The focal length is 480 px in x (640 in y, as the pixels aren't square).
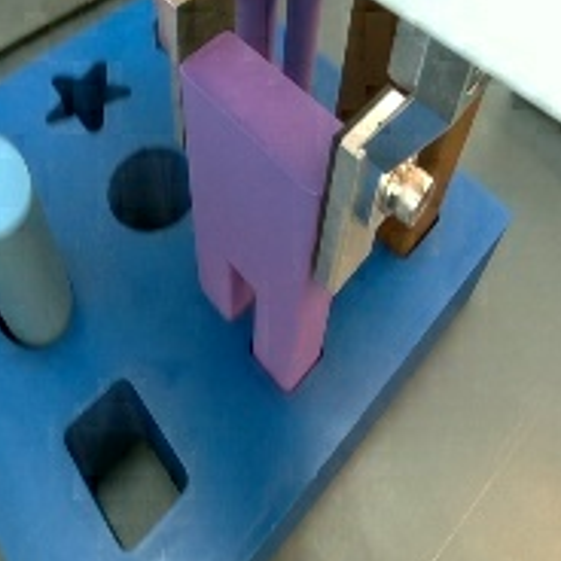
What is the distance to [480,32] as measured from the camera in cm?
6.8

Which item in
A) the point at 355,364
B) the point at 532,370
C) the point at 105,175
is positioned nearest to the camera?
the point at 355,364

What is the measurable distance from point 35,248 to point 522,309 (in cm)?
24.4

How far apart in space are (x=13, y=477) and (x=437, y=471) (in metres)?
0.180

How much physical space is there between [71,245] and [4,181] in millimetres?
54

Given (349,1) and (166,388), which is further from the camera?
(349,1)

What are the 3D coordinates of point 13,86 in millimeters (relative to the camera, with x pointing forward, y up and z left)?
(250, 80, 147)

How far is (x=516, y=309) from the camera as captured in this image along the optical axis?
27.0 cm

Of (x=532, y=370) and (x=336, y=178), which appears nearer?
(x=336, y=178)

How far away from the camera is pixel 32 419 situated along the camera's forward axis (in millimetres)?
170

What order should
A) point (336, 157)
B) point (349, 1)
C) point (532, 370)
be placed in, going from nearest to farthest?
point (336, 157) → point (532, 370) → point (349, 1)

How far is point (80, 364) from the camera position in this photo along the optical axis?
182 mm

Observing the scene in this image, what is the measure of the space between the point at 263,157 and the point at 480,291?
185mm

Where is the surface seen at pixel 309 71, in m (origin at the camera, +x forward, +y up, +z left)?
(0.254, 0.083, -0.015)

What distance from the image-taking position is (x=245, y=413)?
0.179 metres

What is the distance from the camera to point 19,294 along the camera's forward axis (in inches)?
6.43

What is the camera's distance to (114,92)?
25.9 cm

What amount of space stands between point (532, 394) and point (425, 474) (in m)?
0.067

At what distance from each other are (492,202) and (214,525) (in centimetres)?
16.9

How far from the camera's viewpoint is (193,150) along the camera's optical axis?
0.159 meters

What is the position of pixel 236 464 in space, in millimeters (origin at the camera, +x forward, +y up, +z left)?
(170, -50, 16)

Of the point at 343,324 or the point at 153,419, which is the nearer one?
the point at 153,419

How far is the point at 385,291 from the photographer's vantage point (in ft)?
0.683
